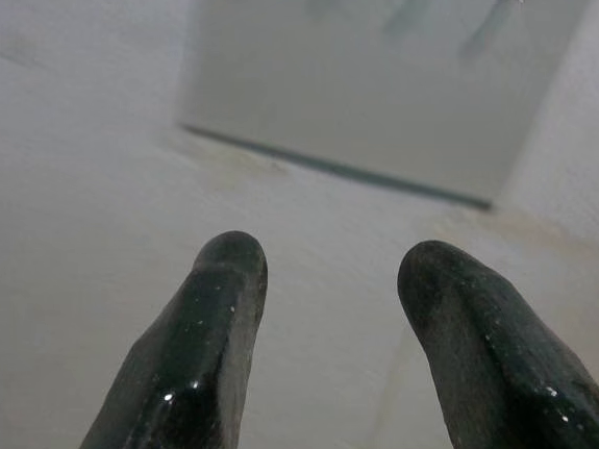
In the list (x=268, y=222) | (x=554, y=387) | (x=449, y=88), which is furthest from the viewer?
(x=268, y=222)

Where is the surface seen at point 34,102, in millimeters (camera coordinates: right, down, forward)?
(-219, -101, 350)

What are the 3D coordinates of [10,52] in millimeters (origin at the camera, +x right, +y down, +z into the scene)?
(-228, -136, 336)

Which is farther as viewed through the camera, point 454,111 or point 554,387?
point 454,111

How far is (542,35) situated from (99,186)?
0.383m

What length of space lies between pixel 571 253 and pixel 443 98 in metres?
0.197

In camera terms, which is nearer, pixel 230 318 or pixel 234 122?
pixel 230 318

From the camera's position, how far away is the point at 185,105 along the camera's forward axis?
1.137 ft

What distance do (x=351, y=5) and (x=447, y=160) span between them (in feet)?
0.480

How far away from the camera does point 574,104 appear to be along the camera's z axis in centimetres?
33.9

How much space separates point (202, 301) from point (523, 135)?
1.170 feet

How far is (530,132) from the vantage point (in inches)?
13.70

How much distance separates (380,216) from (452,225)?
0.066 meters

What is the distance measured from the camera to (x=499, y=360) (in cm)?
6.2

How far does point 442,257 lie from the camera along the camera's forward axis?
9.0cm

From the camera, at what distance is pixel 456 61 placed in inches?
12.83

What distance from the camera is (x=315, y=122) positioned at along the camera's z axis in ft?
1.141

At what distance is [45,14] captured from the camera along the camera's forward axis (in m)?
0.325

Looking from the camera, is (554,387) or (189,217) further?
(189,217)

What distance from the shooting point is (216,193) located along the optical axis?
375mm

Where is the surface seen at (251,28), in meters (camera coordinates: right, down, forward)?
(-0.037, -0.149, 0.322)

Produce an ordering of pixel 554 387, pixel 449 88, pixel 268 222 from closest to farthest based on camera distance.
pixel 554 387 → pixel 449 88 → pixel 268 222

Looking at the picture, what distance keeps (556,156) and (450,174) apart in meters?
0.091
